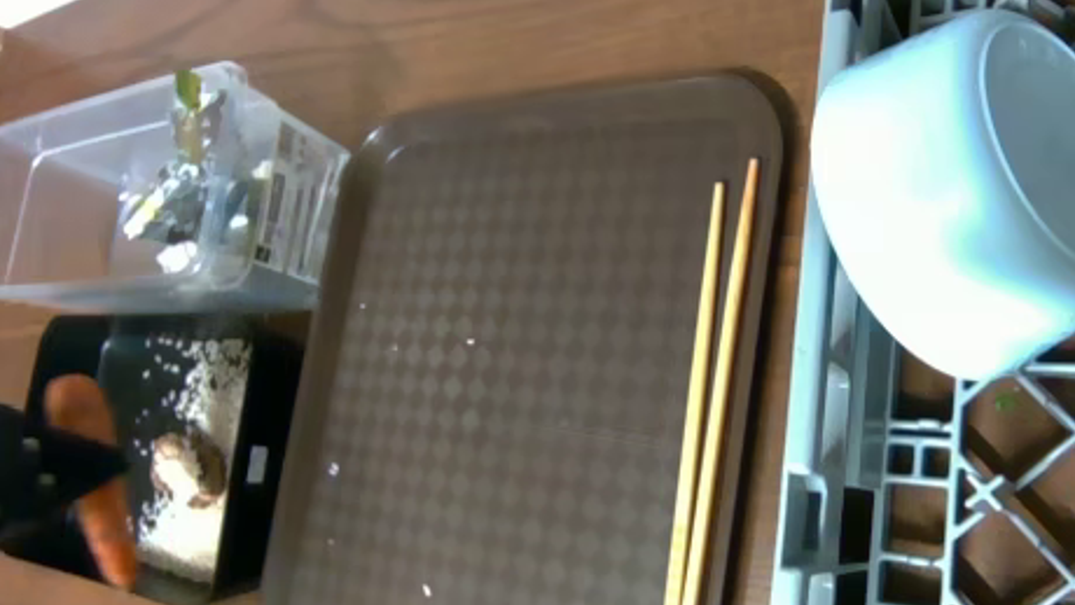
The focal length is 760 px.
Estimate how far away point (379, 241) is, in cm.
48.5
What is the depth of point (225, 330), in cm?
54.2
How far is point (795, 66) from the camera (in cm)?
37.3
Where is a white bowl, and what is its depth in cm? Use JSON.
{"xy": [973, 155], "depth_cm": 20.1}
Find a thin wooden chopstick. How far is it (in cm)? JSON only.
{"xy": [718, 195], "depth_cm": 37.5}
